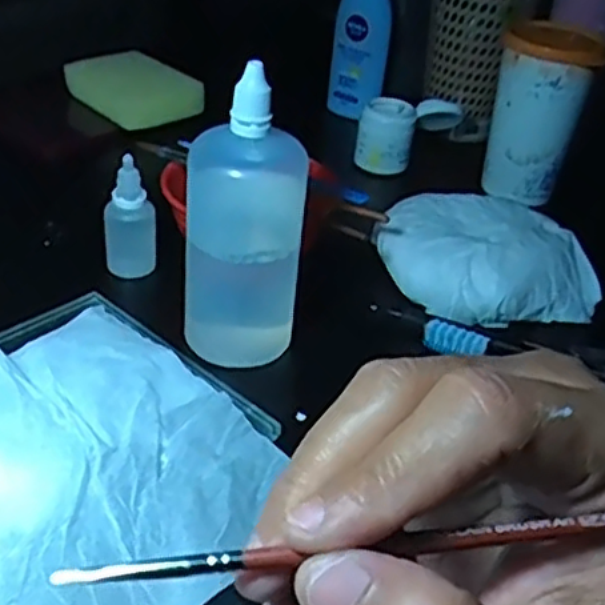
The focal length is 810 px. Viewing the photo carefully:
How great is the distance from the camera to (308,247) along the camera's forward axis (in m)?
0.48

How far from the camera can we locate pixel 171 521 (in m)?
0.34

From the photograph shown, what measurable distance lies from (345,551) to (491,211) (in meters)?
0.40

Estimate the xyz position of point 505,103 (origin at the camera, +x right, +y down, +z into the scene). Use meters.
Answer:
(0.150, -0.147, 0.597)

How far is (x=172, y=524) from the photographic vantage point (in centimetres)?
33.4

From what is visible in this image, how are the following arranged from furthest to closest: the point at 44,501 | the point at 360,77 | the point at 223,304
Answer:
the point at 360,77 → the point at 223,304 → the point at 44,501

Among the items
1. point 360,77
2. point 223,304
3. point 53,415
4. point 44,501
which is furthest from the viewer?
point 360,77

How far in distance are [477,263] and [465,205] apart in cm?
7.6

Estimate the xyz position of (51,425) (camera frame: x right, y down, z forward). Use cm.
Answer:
(-11.1, 5.4, 35.7)

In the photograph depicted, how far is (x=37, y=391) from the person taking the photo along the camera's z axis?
1.233 ft

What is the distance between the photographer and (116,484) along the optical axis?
1.125ft

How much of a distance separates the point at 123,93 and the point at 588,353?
1.413ft

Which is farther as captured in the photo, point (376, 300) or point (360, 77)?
point (360, 77)

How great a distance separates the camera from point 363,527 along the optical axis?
0.16m

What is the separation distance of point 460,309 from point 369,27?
32.1 centimetres

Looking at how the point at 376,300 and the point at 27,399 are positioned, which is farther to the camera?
the point at 376,300

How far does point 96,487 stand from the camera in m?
0.34

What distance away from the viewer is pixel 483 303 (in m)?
0.47

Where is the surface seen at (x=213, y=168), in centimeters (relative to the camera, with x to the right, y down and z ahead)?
(-4.3, -6.5, 39.3)

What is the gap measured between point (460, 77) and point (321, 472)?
1.875 ft

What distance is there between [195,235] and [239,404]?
0.285 feet

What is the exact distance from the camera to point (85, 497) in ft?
1.10
